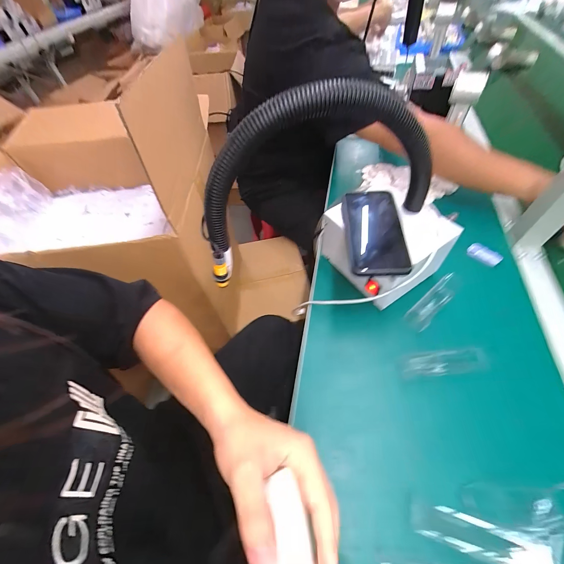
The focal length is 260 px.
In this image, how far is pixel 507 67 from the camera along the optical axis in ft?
3.146

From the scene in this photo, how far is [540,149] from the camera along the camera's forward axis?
1189mm

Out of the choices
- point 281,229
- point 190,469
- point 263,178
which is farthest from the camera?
point 281,229

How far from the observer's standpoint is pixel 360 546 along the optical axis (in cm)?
26.8

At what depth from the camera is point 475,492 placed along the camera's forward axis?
0.909ft

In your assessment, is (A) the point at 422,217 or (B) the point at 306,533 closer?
(B) the point at 306,533

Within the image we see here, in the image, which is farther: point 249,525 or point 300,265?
point 300,265

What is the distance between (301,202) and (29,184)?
0.708 metres

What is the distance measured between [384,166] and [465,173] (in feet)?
0.559

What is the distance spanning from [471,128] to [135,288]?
2.744ft

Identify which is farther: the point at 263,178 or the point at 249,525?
the point at 263,178

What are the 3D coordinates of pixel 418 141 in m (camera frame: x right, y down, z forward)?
(0.164, -0.168, 0.309)

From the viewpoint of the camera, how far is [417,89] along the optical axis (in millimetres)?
642

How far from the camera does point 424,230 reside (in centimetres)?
39.9

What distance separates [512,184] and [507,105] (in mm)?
882

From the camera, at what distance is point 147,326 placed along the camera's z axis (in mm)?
306

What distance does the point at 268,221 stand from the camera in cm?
98.5

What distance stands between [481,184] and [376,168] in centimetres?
22.7

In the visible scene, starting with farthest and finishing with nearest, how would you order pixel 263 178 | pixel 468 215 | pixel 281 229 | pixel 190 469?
pixel 281 229 > pixel 263 178 > pixel 468 215 > pixel 190 469

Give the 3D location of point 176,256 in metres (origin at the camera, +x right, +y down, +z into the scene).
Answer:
(-0.177, -0.042, 0.432)

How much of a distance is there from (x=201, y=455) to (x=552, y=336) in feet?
1.976

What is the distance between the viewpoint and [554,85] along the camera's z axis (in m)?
0.992

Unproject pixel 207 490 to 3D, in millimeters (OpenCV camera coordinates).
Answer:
(-112, 315, 390)
